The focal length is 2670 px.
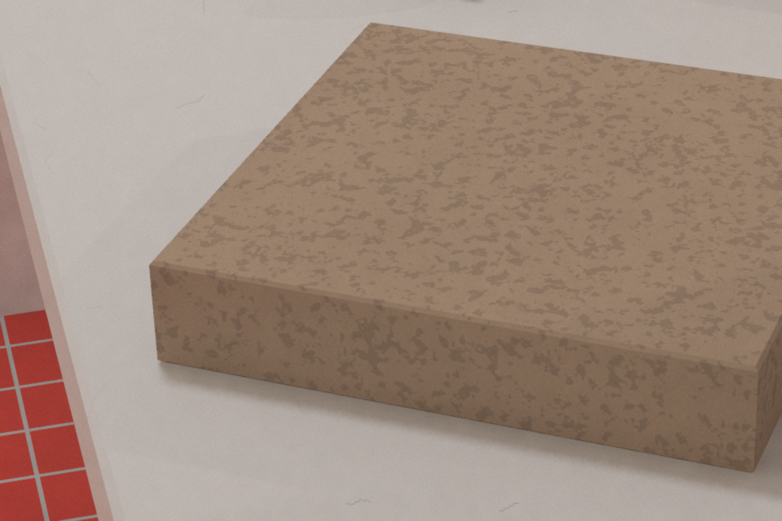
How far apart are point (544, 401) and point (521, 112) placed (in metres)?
0.10

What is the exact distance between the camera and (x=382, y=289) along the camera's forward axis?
1.841 ft

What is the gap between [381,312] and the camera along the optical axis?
1.829ft

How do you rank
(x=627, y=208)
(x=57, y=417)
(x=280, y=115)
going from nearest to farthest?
(x=627, y=208) → (x=280, y=115) → (x=57, y=417)

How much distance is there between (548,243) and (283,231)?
0.06m

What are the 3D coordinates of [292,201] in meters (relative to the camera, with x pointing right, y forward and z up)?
(-0.022, 0.595, 0.013)

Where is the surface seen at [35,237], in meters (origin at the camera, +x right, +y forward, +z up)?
(-0.088, 0.659, 0.006)

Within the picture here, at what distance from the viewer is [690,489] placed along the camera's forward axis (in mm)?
539

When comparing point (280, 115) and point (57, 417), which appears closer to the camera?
point (280, 115)

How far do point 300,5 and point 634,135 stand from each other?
0.522ft

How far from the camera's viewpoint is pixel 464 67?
2.137ft

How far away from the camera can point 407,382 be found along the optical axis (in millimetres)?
564

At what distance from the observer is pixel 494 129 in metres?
0.62

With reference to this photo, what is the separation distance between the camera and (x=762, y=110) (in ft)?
2.06

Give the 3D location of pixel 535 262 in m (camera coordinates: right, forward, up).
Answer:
(0.031, 0.569, 0.000)

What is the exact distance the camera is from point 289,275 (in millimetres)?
567

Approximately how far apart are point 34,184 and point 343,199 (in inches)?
4.00

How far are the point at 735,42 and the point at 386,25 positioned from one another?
0.10m

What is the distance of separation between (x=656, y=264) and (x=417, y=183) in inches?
2.51

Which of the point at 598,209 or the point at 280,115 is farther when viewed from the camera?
the point at 280,115

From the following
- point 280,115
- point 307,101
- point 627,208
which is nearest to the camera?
point 627,208

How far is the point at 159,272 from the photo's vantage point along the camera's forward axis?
575 mm
